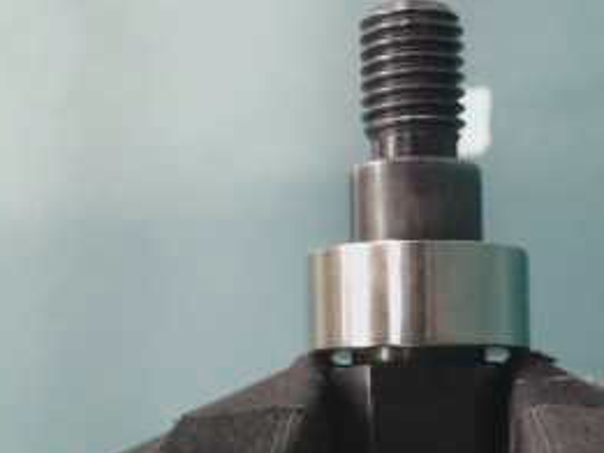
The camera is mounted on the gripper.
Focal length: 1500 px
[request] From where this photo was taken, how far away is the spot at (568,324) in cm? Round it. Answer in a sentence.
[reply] From the lens, the spot at (568,324) is about 30 cm away.
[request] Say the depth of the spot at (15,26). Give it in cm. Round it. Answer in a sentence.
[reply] The spot at (15,26) sits 36 cm from the camera.
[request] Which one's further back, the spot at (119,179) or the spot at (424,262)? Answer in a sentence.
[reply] Measured from the camera, the farther of the spot at (119,179) and the spot at (424,262) is the spot at (119,179).
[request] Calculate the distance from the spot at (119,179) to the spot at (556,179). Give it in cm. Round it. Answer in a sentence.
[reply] The segment joining the spot at (119,179) and the spot at (556,179) has a length of 10 cm.
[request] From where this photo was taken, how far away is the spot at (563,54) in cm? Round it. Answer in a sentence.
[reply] Relative to the camera, the spot at (563,54) sits at a depth of 33 cm.
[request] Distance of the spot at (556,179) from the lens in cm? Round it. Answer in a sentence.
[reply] The depth of the spot at (556,179) is 31 cm.
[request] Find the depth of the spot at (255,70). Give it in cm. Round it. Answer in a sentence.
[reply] The photo places the spot at (255,70) at a depth of 34 cm.
